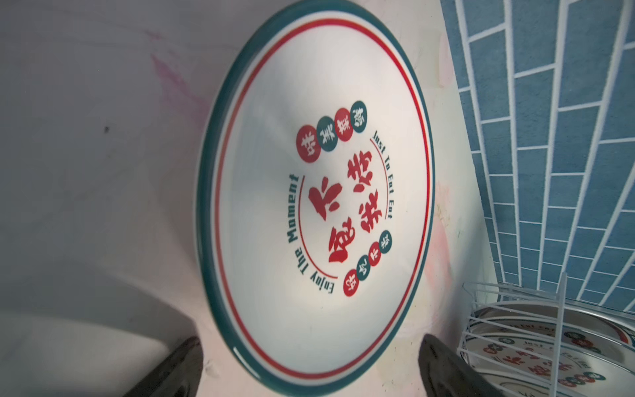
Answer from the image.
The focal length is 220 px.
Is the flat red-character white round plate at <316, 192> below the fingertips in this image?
no
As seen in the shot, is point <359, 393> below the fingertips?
yes
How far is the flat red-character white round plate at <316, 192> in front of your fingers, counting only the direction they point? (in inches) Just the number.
2.7
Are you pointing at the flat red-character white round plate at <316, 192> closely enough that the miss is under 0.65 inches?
no
